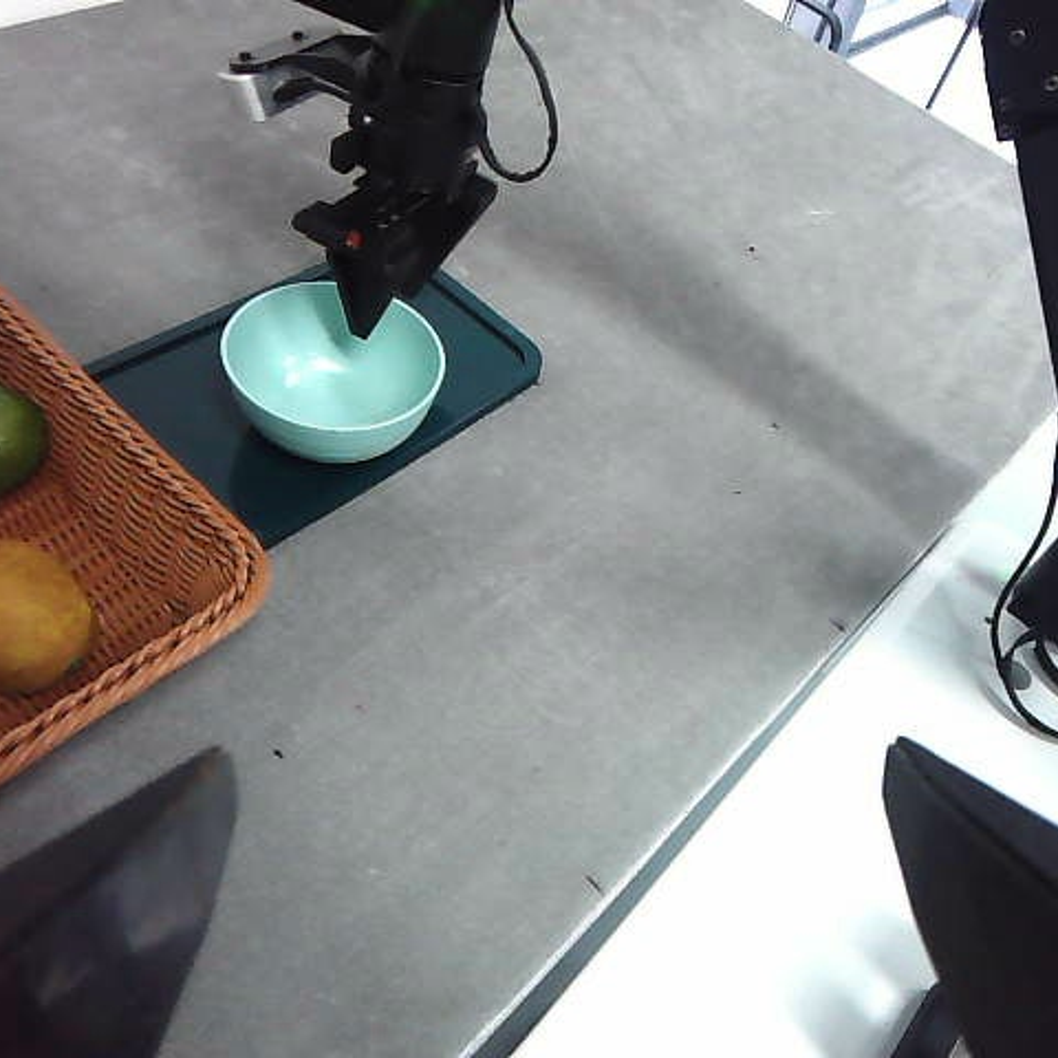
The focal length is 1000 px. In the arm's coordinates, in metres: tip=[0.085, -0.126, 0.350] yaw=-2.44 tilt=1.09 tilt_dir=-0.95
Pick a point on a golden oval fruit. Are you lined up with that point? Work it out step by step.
Golden oval fruit: at (16, 616)
Spot straight below the gripper: below the image
Gap right in the image ≈ -0.195 m
Gap up in the image ≈ 0.197 m
Image right, in the arm's axes = (cos(yaw), sin(yaw)) = (cos(-2.44), sin(-2.44)) = (-0.764, -0.645)
Image up, in the arm's axes = (-sin(yaw), cos(yaw)) = (0.645, -0.764)
Move = gap right × image right + gap up × image up = -0.195 × (-0.764, -0.645) + 0.197 × (0.645, -0.764) = (0.276, -0.025) m
New position = tip + move = (0.085, -0.126) + (0.276, -0.025) = (0.361, -0.151) m
Distance to move = √(0.276² + (-0.025)²) = 0.277 m
Lined up (within 0.02 m)? 0.277 ≥ 0.02, so no
